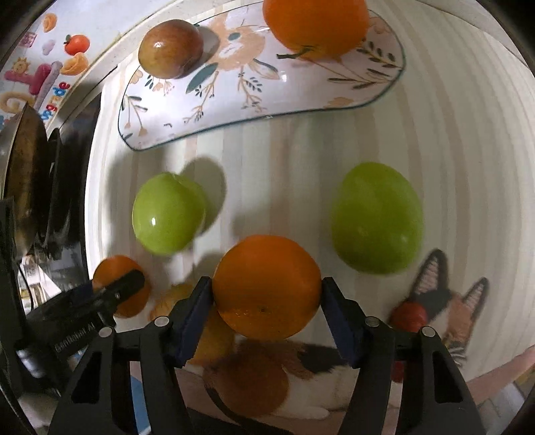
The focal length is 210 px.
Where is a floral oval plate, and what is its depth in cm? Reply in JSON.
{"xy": [244, 77], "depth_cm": 14.1}
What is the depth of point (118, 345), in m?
0.055
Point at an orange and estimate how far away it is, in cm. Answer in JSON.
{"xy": [266, 286], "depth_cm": 9.5}
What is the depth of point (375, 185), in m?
0.089
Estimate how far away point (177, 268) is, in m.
0.173
